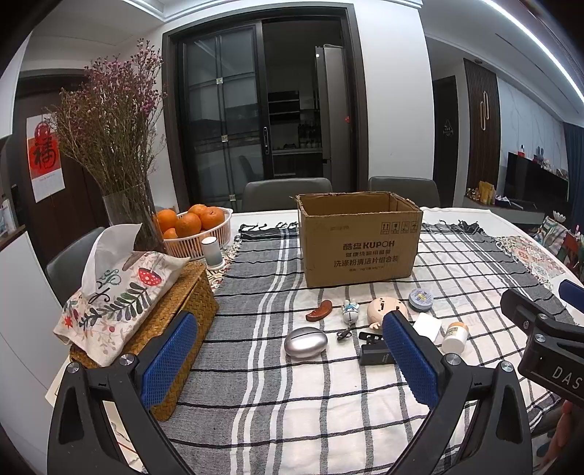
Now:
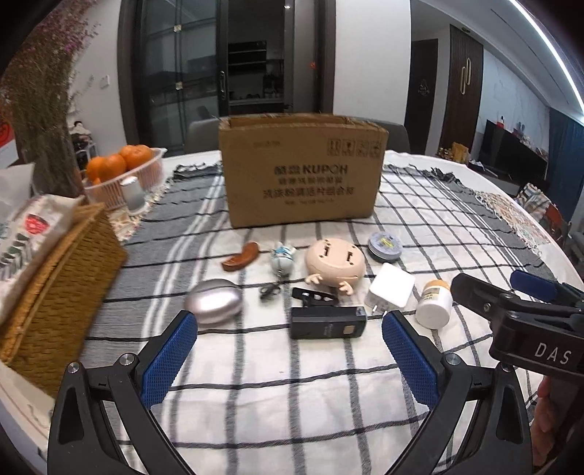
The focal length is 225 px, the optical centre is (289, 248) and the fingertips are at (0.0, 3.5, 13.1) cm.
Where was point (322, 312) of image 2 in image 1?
[381, 346]
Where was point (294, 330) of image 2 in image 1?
[363, 359]
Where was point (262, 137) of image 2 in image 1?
[336, 223]
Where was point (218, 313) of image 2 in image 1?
[310, 350]
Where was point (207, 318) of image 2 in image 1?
[302, 354]
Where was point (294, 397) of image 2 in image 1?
[364, 401]
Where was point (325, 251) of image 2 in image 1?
[381, 307]
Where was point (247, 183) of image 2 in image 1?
[323, 256]
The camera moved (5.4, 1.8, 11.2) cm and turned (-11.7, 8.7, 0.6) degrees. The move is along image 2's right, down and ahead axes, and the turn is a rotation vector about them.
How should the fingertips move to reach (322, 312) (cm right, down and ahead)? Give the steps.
In image 1: (381, 346)
Lens distortion: too large to triangulate
Depth by eye ≈ 19.6 cm
Right of the camera ≈ 3.0 cm
Down from the camera ≈ 5.8 cm
From the fingertips = (right, down, depth) − fingertips = (3.0, 5.8, 19.6) − (0.0, 3.5, 13.1) = (3.0, 2.3, 6.5) cm
Would closing now pinch that exact spot? no
